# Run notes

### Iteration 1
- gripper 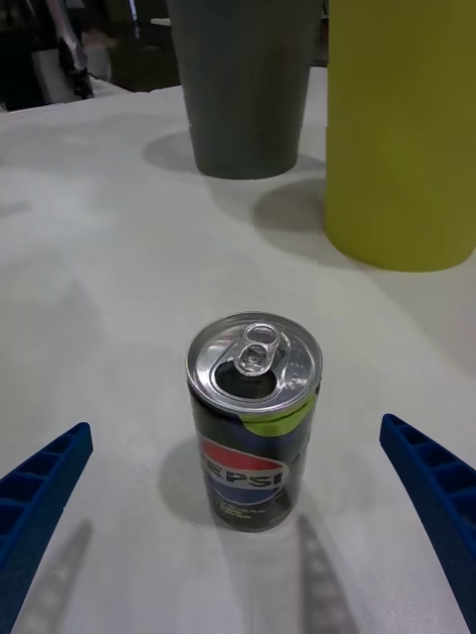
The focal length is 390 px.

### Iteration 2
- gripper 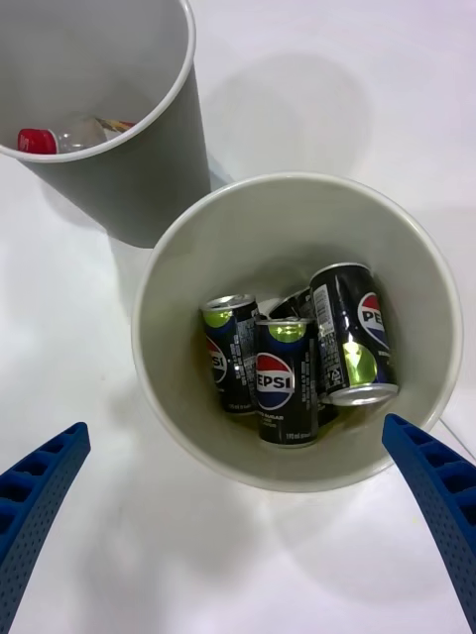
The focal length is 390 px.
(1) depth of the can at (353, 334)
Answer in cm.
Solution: The can at (353, 334) sits about 28.9 cm away.
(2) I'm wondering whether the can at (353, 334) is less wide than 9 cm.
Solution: yes
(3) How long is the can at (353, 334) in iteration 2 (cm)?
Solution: Around 11.3 cm, longest side.
